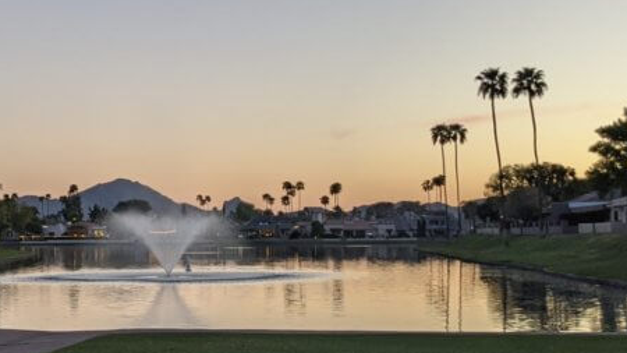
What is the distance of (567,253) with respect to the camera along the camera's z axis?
7890 cm

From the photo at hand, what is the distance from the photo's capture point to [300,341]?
58.4 feet

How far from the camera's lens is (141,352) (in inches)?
598

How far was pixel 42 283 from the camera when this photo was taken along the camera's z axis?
50.3 m

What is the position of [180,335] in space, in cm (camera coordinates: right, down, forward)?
(-280, 334, 1872)

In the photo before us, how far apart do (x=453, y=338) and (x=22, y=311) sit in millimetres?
20182

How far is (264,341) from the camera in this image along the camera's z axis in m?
17.7

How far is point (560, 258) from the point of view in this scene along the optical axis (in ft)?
249

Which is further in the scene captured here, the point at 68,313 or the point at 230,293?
the point at 230,293

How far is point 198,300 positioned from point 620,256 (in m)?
38.5

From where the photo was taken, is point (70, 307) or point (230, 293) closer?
point (70, 307)

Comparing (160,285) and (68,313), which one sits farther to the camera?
(160,285)

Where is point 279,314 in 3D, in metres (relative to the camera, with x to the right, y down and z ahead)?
(-1.32, 5.15, 33.81)

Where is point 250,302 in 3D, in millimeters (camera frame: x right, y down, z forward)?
(-2764, 5387, 38712)

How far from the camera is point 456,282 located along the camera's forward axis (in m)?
56.9

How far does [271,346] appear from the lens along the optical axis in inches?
650

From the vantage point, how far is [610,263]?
212 feet

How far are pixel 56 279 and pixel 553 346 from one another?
4102 cm

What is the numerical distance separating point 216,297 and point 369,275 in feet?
74.8

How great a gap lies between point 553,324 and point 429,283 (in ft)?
73.9

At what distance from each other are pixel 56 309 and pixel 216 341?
64.7 ft
